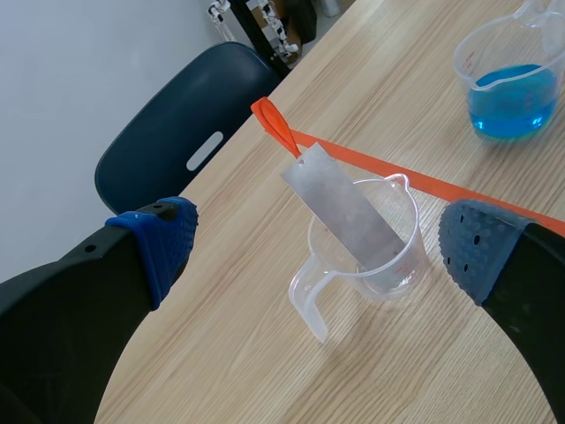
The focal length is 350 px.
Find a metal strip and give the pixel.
(344,213)
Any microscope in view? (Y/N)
N
